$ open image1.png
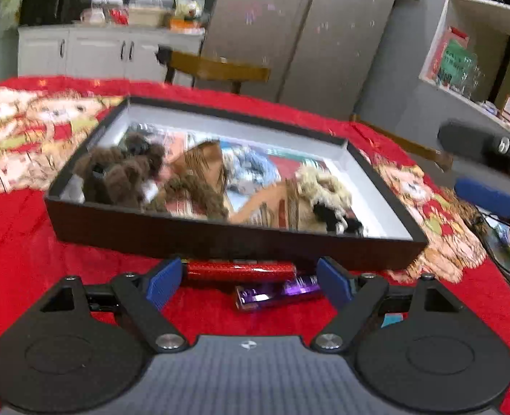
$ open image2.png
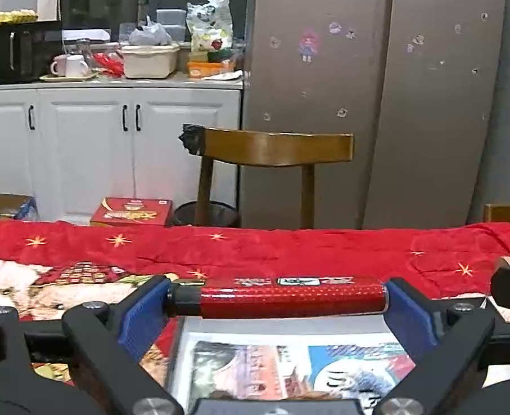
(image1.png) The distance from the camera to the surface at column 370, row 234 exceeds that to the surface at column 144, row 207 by 3.0 in.
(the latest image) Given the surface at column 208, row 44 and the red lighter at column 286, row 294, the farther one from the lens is the surface at column 208, row 44.
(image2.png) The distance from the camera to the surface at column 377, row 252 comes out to 22.6 in.
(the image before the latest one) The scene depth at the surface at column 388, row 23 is 47.6 in.
